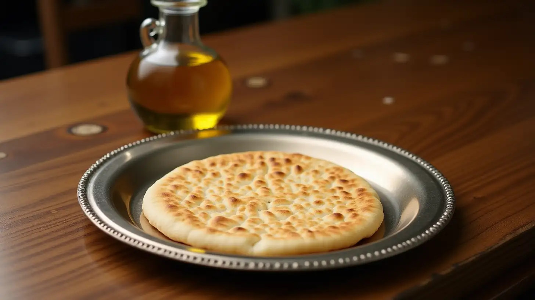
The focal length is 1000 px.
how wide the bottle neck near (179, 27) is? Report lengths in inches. 1.6in
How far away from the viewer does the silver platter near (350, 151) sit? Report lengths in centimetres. 91.9cm
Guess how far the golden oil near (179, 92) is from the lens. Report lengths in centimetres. 96.2cm
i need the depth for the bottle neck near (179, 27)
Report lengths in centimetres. 96.9cm
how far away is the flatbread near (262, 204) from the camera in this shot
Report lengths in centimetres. 80.2cm
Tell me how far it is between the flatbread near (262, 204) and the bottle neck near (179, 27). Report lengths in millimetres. 247mm
